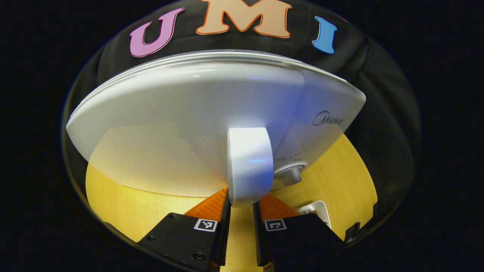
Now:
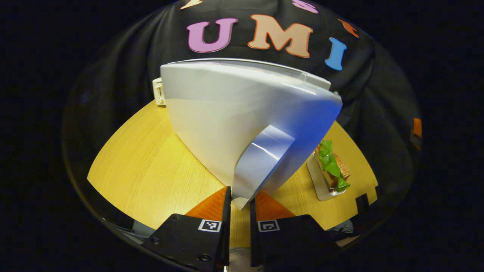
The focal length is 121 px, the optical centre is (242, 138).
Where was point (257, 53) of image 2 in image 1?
[212, 40]
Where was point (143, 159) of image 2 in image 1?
[111, 215]
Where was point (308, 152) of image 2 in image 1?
moved
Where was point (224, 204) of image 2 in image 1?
on the gripper
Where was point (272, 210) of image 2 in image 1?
on the gripper
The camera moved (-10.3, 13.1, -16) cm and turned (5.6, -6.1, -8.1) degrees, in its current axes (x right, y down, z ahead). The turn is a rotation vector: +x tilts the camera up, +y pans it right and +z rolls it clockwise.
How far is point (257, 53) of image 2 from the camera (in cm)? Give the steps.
Match in image 1: (212, 40)
Lens distortion: too large to triangulate
Depth by eye ≈ 49.6 cm
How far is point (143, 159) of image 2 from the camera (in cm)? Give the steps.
Match in image 1: (111, 215)
Lens distortion: too large to triangulate
Depth by eye ≈ 25.6 cm
